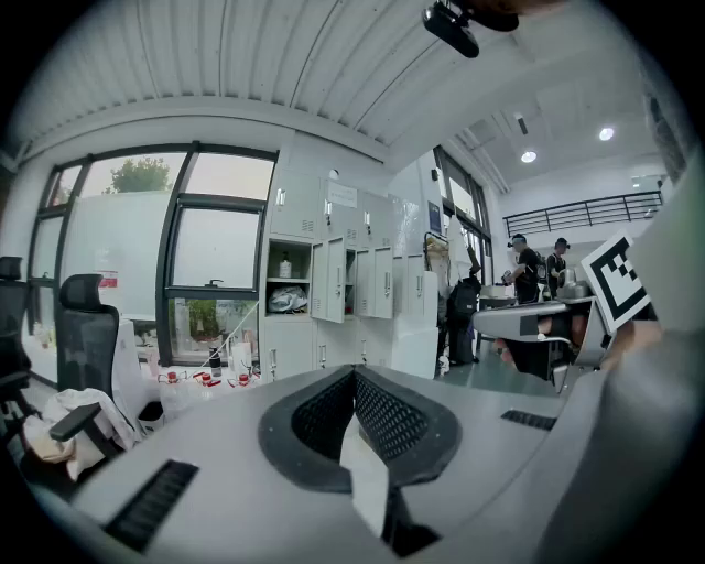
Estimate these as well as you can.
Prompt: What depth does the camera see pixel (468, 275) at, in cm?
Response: Around 153.2cm.

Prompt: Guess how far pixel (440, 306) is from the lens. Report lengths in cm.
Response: Somewhere near 168.6cm.

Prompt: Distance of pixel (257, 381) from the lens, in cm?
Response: 96.6cm, roughly.

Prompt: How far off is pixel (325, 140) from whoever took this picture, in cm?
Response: Its depth is about 146.9cm.

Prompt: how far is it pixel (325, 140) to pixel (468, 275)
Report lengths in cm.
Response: Approximately 211.6cm.

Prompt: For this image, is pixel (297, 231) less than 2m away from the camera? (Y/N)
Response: Y

